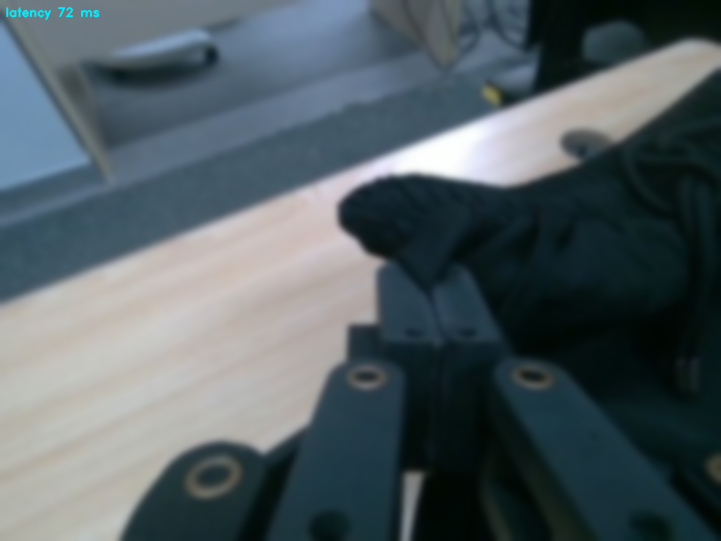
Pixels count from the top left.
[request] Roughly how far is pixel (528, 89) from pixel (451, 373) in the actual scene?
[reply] 1630mm.
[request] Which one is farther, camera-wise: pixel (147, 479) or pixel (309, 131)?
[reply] Pixel (309, 131).
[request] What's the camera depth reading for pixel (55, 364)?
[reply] 329mm.
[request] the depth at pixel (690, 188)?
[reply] 200mm.
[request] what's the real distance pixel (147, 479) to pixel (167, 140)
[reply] 1394mm.
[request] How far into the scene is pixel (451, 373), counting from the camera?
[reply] 80mm.
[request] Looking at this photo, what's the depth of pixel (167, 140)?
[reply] 1488mm.
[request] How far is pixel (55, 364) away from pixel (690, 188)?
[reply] 378mm.
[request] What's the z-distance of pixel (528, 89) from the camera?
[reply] 1514mm.
